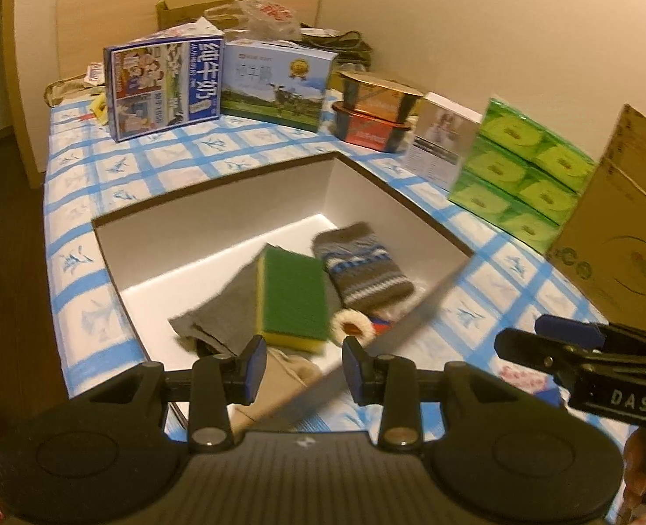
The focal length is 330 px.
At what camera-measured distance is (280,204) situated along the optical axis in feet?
1.505

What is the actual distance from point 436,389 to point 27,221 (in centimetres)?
169.0

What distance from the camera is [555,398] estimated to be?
325 millimetres

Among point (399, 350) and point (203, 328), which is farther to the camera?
point (399, 350)

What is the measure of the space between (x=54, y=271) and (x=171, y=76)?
19.98 inches

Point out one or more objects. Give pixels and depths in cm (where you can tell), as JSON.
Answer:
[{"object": "knitted patterned sock", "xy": [360, 265], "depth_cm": 40.9}, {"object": "small fluffy ring", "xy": [353, 329]}, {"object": "grey cloth", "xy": [211, 313], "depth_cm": 31.0}, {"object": "beige cloth", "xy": [281, 379]}, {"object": "cardboard box", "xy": [618, 230]}, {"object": "white carton", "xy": [443, 138], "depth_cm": 66.0}]

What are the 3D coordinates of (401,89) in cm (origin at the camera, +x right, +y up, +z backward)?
(19.6, 42.0, -69.9)

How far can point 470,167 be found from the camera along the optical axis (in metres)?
0.632

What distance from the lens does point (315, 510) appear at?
41 mm

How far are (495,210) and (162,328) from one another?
26.44 inches

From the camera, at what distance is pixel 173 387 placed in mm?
84

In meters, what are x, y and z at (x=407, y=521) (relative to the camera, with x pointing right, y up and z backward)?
(0.014, -0.040, -0.038)

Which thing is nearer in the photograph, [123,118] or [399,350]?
[399,350]

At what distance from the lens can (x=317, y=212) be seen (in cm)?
53.2

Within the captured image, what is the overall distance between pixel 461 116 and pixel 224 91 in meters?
0.594

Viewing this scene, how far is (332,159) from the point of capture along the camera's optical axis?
1.541 ft

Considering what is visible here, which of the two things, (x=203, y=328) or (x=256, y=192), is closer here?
(x=203, y=328)

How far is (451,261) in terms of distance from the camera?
15.27 inches
